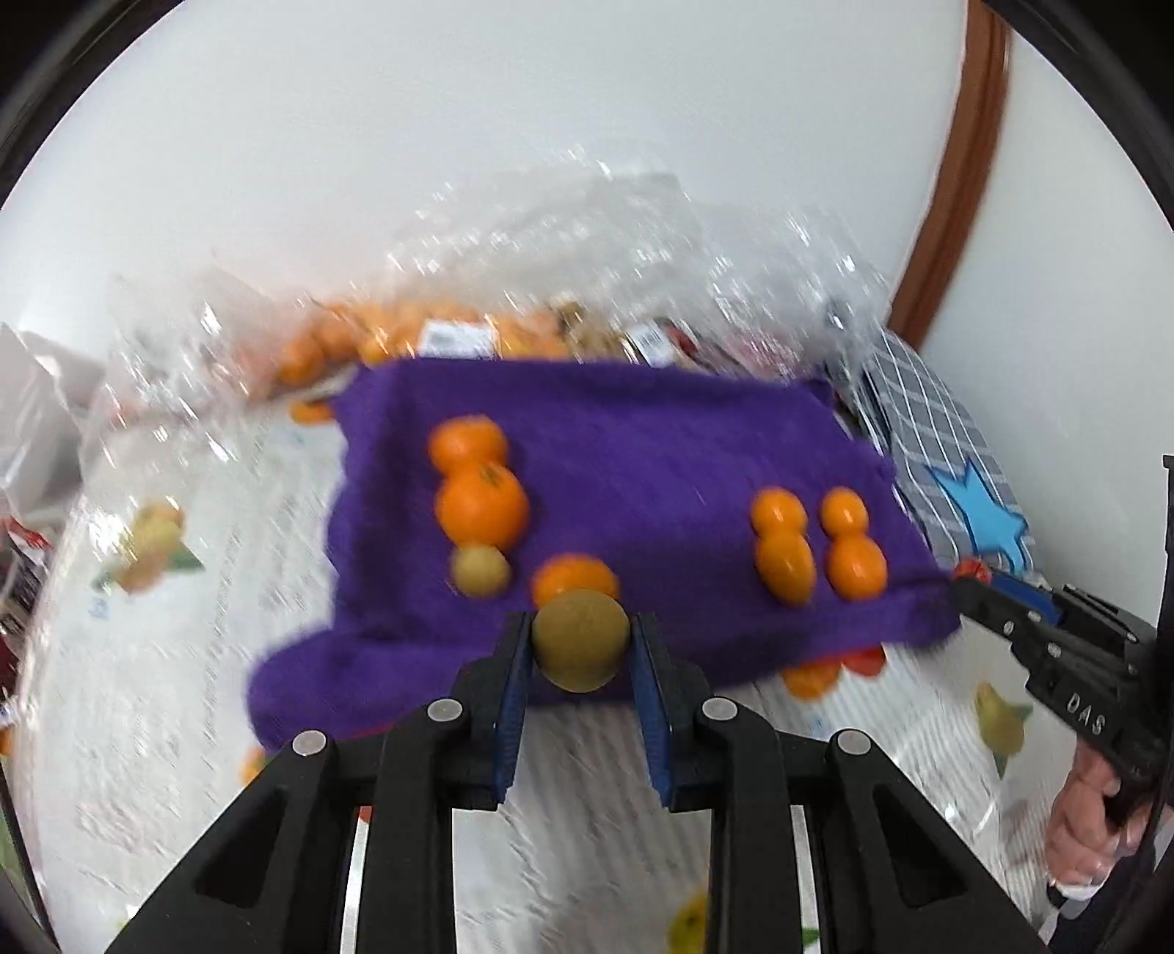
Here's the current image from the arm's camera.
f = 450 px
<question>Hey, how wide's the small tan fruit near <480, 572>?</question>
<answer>2.6 cm</answer>
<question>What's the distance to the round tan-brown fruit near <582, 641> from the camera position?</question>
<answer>10.9 cm</answer>
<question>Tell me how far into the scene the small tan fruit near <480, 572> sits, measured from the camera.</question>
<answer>18.5 cm</answer>
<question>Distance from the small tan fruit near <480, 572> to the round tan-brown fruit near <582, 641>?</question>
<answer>8.7 cm</answer>
